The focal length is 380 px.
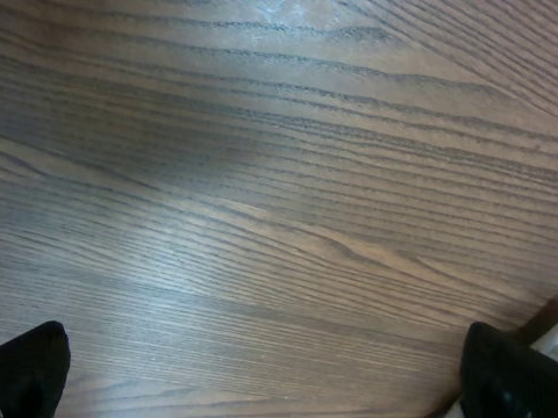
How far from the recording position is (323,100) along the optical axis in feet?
0.696

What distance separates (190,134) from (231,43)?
0.051 metres

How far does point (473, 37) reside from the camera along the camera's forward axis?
0.707ft

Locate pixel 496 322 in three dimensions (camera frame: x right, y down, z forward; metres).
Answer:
(0.192, 0.100, 0.342)

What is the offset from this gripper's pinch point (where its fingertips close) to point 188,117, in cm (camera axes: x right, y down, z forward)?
(-4.2, -8.3, 10.4)

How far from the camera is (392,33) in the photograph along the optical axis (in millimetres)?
204

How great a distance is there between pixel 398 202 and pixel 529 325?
0.210m

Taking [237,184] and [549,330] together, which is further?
[549,330]

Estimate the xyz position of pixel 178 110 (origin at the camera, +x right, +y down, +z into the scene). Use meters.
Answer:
(-0.053, -0.052, 0.196)

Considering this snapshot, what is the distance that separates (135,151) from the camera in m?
0.201

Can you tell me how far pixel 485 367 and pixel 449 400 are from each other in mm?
366

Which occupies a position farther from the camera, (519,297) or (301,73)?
(519,297)

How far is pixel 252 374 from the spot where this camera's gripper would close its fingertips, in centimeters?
23.2

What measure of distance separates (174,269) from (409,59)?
0.188 meters

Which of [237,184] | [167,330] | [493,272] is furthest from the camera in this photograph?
[493,272]

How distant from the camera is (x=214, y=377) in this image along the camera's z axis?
0.971ft

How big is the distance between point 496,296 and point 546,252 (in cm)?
5.2

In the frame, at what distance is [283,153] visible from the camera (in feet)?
0.726

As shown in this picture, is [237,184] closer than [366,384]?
Yes

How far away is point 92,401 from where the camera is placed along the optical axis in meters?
0.279

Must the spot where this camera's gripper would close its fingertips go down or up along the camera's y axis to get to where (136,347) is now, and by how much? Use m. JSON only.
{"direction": "down", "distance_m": 0.065}

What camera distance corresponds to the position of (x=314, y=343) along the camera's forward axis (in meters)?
0.302

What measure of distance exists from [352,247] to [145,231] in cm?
13.9

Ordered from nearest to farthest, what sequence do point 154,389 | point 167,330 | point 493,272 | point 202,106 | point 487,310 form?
point 202,106
point 167,330
point 154,389
point 493,272
point 487,310

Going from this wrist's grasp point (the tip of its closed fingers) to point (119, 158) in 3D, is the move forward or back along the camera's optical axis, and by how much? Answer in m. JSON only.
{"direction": "forward", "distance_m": 0.105}

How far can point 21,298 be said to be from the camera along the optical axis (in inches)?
8.85

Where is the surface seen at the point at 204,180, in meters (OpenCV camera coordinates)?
(-0.044, -0.017, 0.218)
